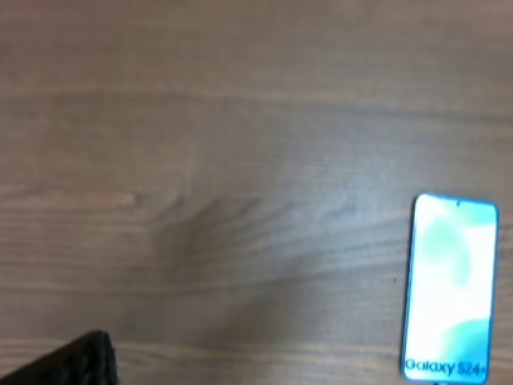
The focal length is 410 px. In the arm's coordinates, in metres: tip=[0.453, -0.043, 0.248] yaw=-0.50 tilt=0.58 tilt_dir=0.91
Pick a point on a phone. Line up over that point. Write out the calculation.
Phone: at (455, 222)
Where the gripper would land: (280, 282)
Gap right in the image ≈ 0.151 m
Gap up in the image ≈ 0.053 m
Image right, in the arm's axes = (cos(yaw), sin(yaw)) = (cos(-0.50), sin(-0.50)) = (0.878, -0.479)
Image up, in the arm's axes = (-sin(yaw), cos(yaw)) = (0.479, 0.878)
Move = gap right × image right + gap up × image up = 0.151 × (0.878, -0.479) + 0.053 × (0.479, 0.878) = (0.158, -0.026) m
Goal = tip + move = (0.453, -0.043) + (0.158, -0.026) = (0.611, -0.069) m
Distance to move = √(0.158² + (-0.026)²) = 0.160 m
Already lined up (within 0.02 m)? 0.160 ≥ 0.02, so no
